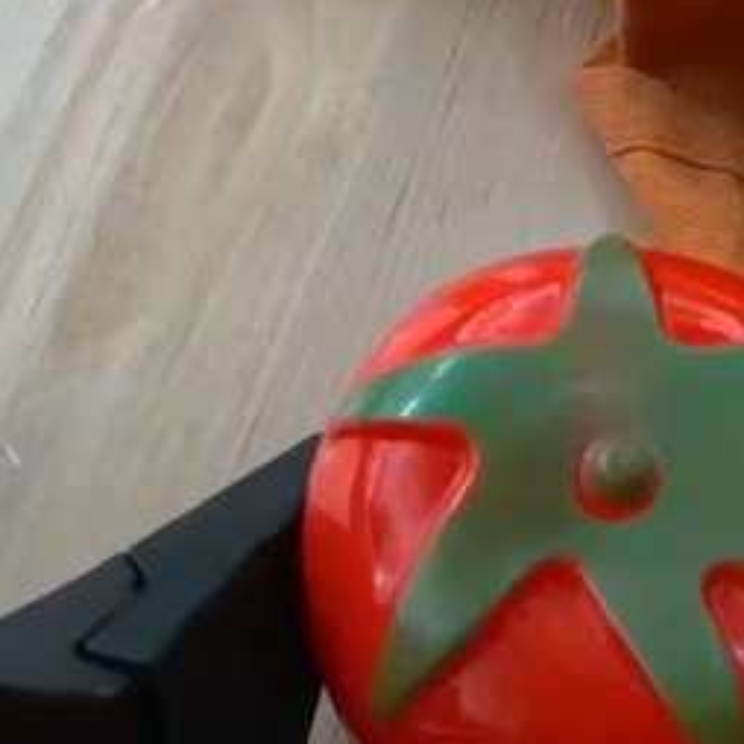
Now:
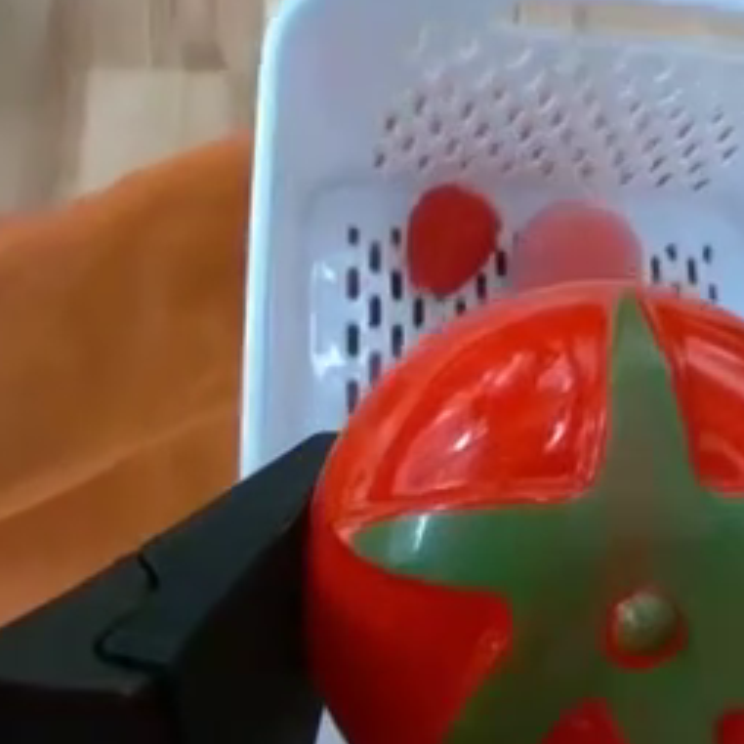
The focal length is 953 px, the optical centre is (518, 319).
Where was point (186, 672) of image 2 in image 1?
on the gripper
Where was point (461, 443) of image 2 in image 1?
moved
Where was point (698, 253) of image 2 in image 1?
out of view
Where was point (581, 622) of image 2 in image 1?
moved
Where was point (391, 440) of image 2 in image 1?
moved
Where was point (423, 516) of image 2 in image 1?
moved
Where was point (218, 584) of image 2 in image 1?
on the gripper
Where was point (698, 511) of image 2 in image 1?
moved
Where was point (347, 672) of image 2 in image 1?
on the gripper
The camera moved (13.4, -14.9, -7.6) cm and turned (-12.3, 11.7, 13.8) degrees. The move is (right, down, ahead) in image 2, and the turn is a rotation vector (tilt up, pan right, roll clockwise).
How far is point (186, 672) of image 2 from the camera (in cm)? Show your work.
Same point in image 1: it moves with the camera, so can't triangulate
Depth by eye ≈ 6.2 cm
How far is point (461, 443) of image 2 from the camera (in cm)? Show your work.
Same point in image 1: it moved, so can't triangulate
Depth by eye ≈ 7.8 cm
